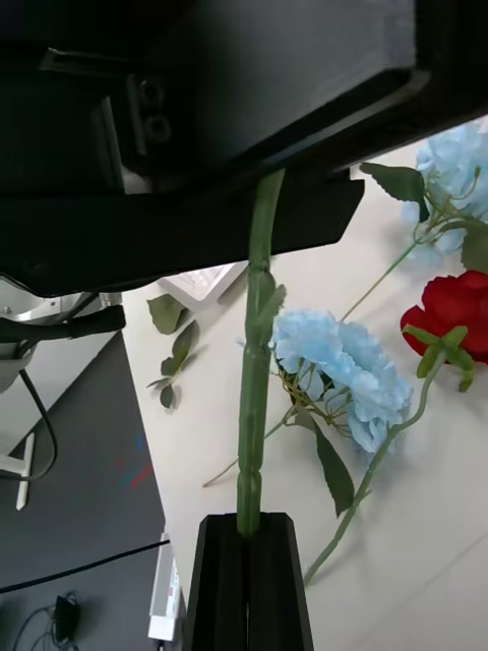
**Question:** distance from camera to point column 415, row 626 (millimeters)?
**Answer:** 288 millimeters.

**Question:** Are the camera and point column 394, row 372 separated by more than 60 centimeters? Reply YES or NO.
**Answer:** NO.

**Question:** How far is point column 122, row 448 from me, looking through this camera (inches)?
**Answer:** 82.3 inches.

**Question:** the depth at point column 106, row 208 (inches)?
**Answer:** 3.5 inches.

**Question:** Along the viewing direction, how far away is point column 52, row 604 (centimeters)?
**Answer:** 180.0 centimeters.

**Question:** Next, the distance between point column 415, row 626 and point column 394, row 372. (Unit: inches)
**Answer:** 7.6 inches.

